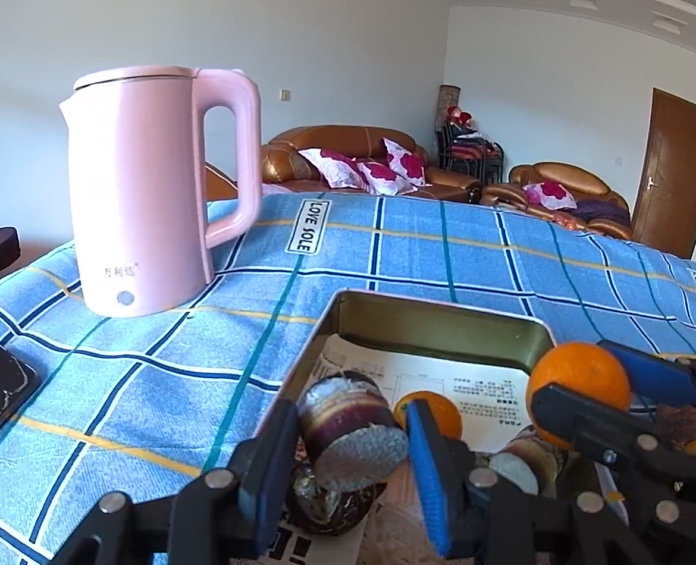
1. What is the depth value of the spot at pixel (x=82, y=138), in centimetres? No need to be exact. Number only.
22
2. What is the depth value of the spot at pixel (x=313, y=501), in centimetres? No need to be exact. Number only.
12
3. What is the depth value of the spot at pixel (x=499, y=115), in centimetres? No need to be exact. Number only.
374
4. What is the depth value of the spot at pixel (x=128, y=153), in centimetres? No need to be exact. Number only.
24
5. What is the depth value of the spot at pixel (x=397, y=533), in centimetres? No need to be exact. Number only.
13
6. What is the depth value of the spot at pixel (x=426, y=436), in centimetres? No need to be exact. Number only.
9
